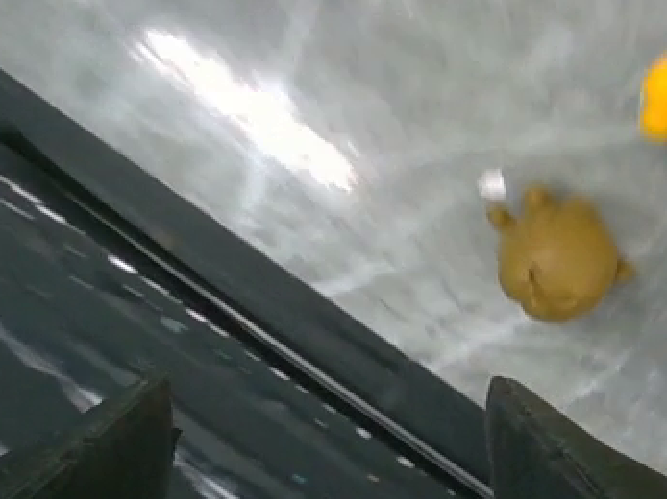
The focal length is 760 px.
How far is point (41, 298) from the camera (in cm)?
32.9
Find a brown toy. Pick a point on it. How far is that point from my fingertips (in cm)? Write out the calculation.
Where the fingertips would meet: pixel (327, 396), depth: about 14.9 cm
Brown toy: pixel (558, 256), depth: about 22.5 cm
Forward = object depth - fingertip depth = 22.5 - 14.9 = 7.6 cm
Right of the fingertips: about 6.6 cm
Down from the fingertips: about -3.2 cm
Total distance = sqrt(forward^2 + right^2 + down^2) = sqrt(7.6^2 + 6.6^2 + (-3.2)^2) = 10.6 cm
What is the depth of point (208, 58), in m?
0.285
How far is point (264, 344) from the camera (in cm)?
31.4
